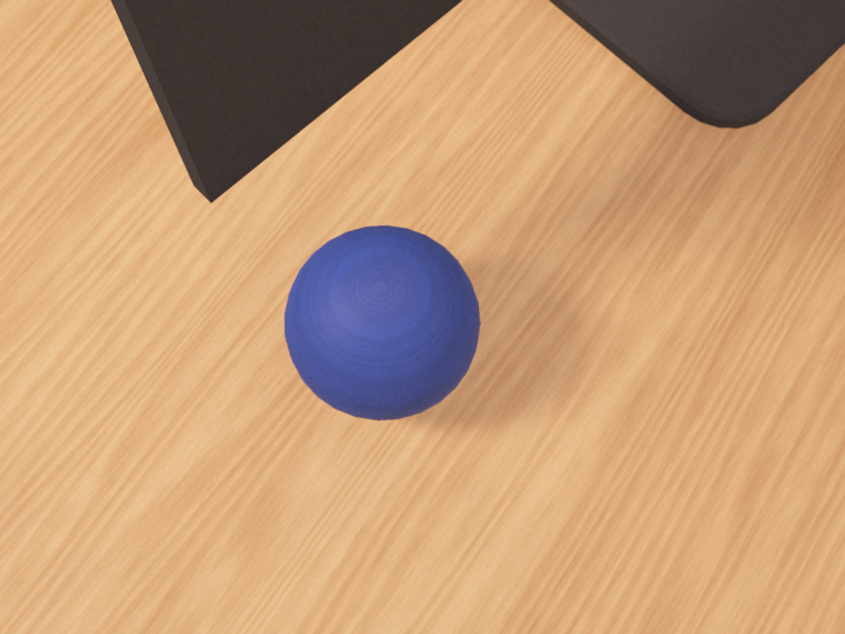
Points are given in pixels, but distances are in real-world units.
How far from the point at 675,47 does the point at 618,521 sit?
0.641ft

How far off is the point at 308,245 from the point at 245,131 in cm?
11.3

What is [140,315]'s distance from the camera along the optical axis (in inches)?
14.32

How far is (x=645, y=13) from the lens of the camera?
1.319 feet

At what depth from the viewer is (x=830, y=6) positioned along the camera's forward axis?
40.5 centimetres

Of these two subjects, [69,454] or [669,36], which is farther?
[669,36]

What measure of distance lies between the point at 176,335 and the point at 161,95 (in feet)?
0.486

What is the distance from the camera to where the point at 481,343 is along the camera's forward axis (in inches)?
14.25

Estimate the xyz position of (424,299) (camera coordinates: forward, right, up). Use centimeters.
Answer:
(30.0, 0.1, 0.5)

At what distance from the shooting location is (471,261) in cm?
37.3

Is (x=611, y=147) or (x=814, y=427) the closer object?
(x=814, y=427)

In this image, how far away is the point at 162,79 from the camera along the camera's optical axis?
0.725 ft

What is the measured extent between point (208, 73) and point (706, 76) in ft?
0.770

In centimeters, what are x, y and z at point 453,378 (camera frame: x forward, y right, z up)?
(31.4, 1.0, -2.0)

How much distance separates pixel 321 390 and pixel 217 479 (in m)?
0.061

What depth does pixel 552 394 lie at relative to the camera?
35.6cm

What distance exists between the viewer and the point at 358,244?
1.011ft

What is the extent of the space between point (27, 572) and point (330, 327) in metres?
0.141

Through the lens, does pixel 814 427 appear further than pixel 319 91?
Yes

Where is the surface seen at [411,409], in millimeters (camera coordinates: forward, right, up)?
(314, -4, -30)

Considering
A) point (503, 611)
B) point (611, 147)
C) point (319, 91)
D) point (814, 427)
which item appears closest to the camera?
point (319, 91)

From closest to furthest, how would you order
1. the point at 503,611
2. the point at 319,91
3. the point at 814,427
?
1. the point at 319,91
2. the point at 503,611
3. the point at 814,427

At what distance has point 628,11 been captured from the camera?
40.2cm
